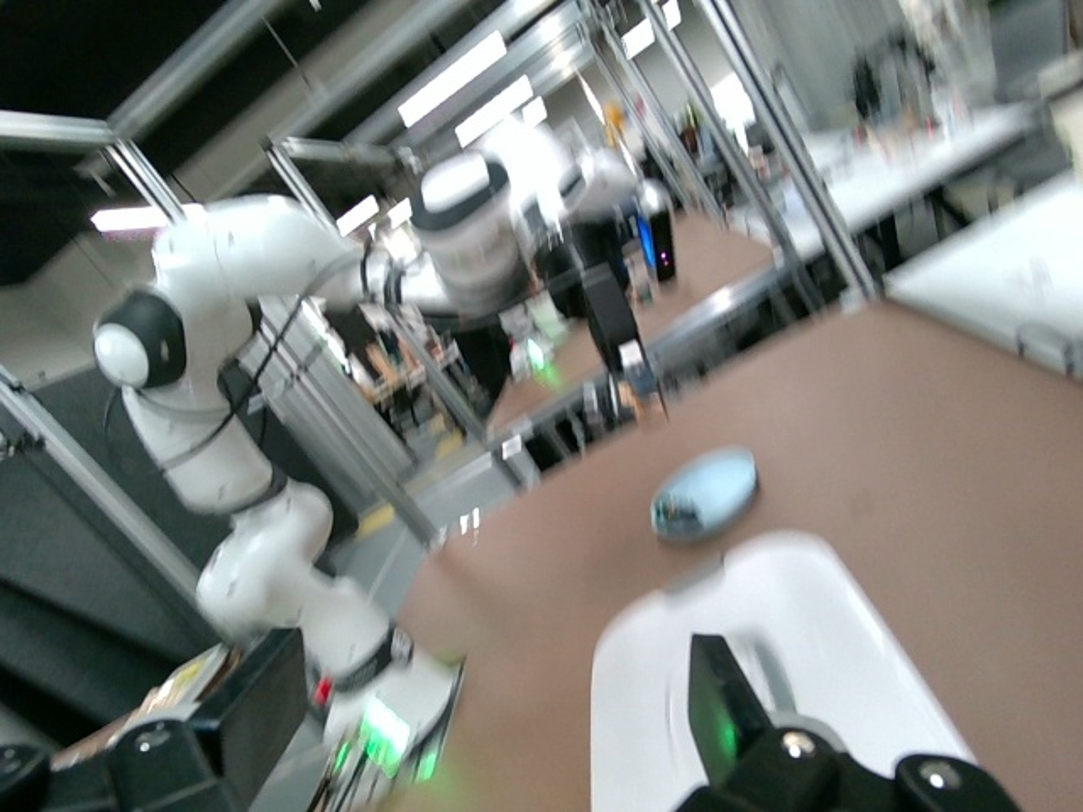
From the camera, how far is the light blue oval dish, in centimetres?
Looks like 102.1 cm.
